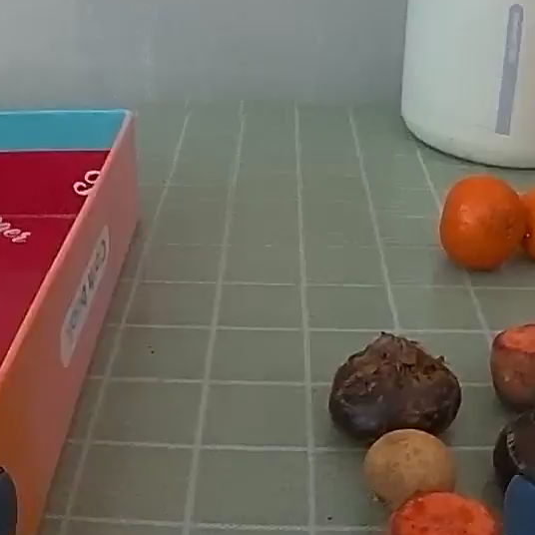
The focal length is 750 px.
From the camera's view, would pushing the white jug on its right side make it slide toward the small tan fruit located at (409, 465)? yes
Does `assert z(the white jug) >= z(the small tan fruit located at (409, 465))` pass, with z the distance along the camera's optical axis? yes
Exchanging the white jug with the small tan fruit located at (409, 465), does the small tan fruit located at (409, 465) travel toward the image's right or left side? right
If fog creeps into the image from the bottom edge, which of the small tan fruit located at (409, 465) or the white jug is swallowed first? the small tan fruit
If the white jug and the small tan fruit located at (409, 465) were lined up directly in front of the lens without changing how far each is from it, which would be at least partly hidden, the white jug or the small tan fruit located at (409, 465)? the white jug
